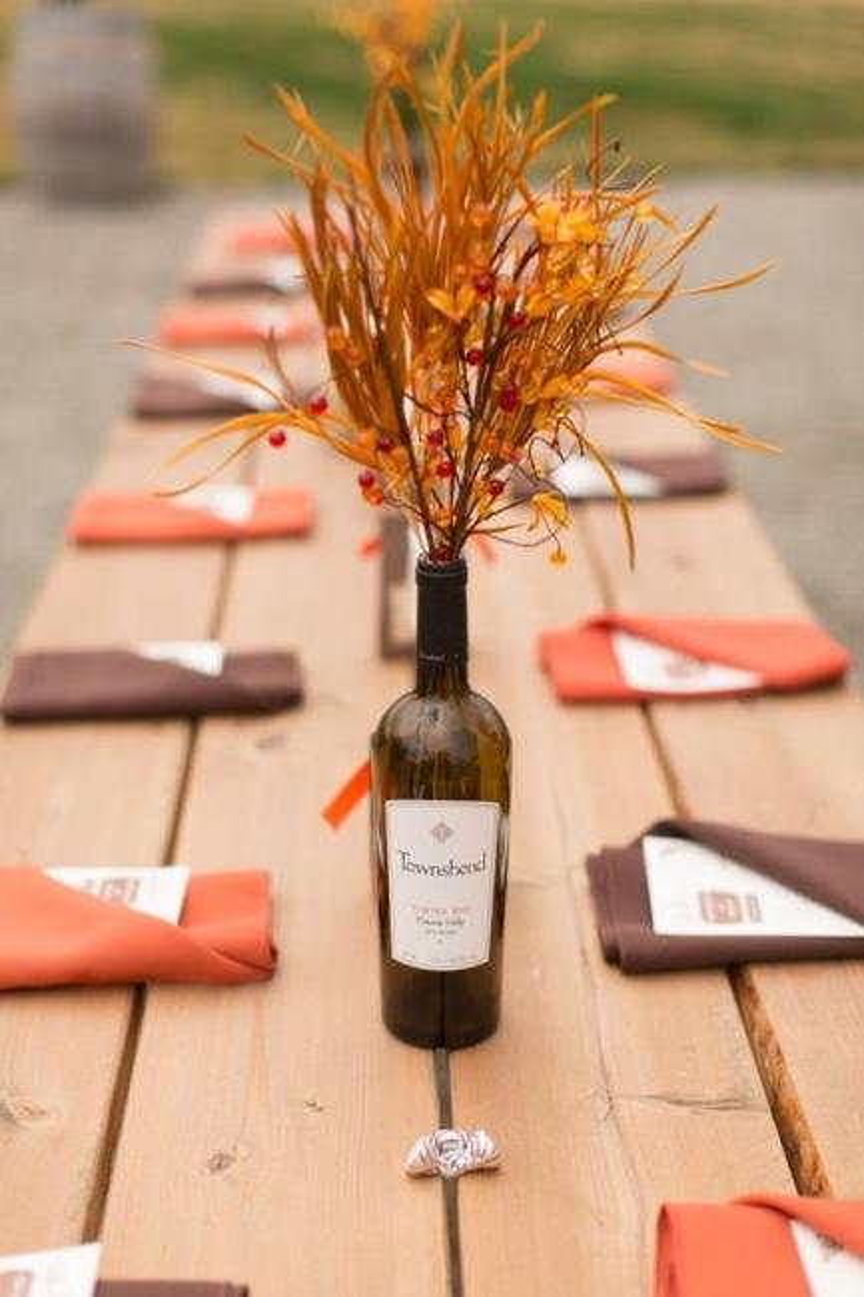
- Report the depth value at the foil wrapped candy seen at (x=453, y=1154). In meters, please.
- Somewhere near 1.753m.
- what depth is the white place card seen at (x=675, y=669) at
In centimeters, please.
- That's 248.1cm.
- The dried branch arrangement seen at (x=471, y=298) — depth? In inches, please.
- Somewhere near 64.1in.
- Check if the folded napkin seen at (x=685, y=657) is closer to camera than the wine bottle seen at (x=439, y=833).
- Nope
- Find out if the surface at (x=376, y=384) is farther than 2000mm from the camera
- Nope
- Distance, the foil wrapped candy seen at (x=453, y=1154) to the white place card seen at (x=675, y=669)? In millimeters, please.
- 805mm
